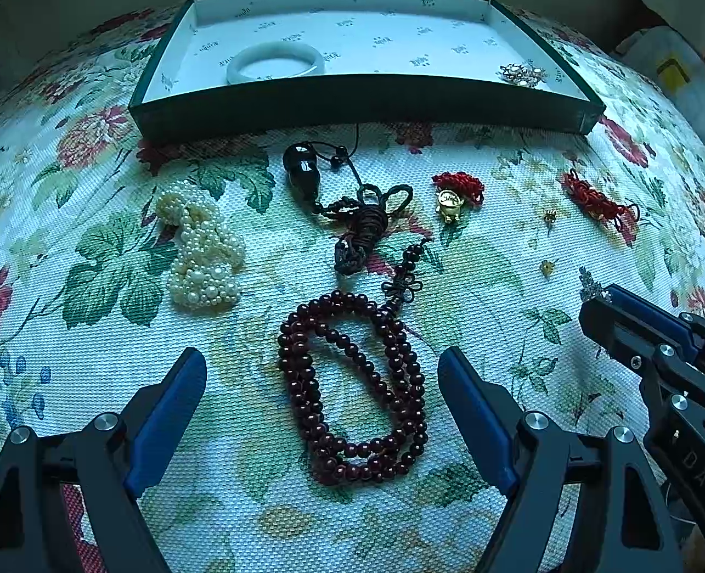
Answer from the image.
Please compare the spot at (402, 490) and the spot at (341, 52) and say which is nearer to the camera. Format: JSON
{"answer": "spot at (402, 490)"}
How far is the spot at (273, 186) to the spot at (556, 342)? Give it in mm. Format: JSON
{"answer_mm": 160}
Which one's nearer, the spot at (160, 85) or the spot at (556, 342)? Format: JSON
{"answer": "spot at (556, 342)"}
how far away is the spot at (302, 331) from the camera in this shot
Give it in mm. Format: JSON
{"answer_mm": 123}
How far is the spot at (273, 186) from where the picture was taken? Give it in mm. Format: JSON
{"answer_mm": 161}
Depth to the spot at (594, 234), please. Give it in mm. Format: JSON
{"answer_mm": 170}
What distance is there between the spot at (341, 52) and the spot at (402, 490)? Give it in mm. Format: JSON
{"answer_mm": 280}
